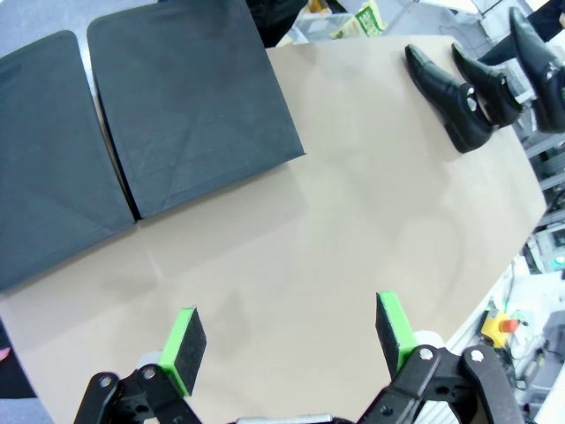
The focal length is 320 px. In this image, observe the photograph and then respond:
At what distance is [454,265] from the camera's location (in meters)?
0.53

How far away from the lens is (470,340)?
67.2cm

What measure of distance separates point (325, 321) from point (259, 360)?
0.345ft

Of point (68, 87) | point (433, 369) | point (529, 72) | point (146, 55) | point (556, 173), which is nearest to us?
point (433, 369)

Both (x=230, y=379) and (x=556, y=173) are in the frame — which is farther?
(x=556, y=173)

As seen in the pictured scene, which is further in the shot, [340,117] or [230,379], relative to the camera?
[340,117]

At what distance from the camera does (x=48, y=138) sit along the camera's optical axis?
0.864 ft

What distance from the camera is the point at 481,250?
1.863ft

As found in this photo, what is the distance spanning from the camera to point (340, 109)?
1.700 feet

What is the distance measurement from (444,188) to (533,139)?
7.543 ft

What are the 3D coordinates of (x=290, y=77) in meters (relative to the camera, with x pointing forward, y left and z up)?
(0.497, -0.010, 0.233)

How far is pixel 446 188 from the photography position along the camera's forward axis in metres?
0.57

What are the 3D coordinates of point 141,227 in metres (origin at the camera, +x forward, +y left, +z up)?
(0.366, 0.174, -0.012)

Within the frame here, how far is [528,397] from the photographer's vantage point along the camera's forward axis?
2.212 feet

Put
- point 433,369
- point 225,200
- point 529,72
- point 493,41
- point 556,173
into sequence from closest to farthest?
1. point 433,369
2. point 225,200
3. point 529,72
4. point 556,173
5. point 493,41

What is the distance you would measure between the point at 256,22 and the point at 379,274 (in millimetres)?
562

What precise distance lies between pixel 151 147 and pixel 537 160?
2774 millimetres

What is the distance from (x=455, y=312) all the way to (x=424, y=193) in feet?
0.74

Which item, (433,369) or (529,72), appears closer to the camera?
(433,369)

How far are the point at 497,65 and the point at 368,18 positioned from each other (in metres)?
1.99

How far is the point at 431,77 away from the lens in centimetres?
58.0

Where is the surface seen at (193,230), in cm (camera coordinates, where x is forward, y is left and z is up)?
(38.8, 11.3, -1.7)

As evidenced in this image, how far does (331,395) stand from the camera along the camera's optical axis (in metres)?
0.40
